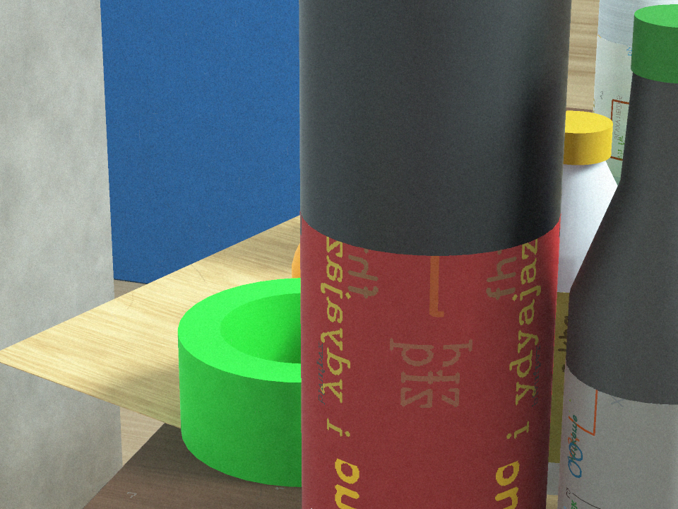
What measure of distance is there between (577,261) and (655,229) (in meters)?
0.15

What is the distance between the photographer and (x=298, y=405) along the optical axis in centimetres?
72.1

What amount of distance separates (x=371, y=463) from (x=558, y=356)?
0.466 feet

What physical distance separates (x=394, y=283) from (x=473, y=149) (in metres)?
0.05

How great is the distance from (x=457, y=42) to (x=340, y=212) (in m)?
0.07

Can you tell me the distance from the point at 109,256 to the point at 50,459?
171 mm

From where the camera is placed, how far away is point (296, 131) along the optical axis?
281.7 centimetres

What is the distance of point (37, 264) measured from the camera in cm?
130.5

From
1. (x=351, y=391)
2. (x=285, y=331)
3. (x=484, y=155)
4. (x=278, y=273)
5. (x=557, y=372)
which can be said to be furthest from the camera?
(x=278, y=273)

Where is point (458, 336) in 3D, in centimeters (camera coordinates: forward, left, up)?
(56.9, -3.9, -2.6)

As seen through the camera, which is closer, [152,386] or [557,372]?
[557,372]

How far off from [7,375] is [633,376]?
2.643 ft

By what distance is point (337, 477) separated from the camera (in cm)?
60.1

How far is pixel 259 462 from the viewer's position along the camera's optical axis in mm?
734

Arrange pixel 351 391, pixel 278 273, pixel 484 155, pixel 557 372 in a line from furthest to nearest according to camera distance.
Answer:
pixel 278 273
pixel 557 372
pixel 351 391
pixel 484 155

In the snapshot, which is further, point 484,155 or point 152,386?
point 152,386

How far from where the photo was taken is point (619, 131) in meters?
0.97

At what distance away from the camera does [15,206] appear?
49.71 inches

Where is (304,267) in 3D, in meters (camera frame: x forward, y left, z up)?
(0.594, 0.012, -0.004)

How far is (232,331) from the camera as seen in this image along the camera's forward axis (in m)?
0.79

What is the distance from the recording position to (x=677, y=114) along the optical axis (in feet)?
1.74

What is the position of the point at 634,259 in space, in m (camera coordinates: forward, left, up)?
(0.545, -0.091, -0.001)

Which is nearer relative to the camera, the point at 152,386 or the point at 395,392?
the point at 395,392
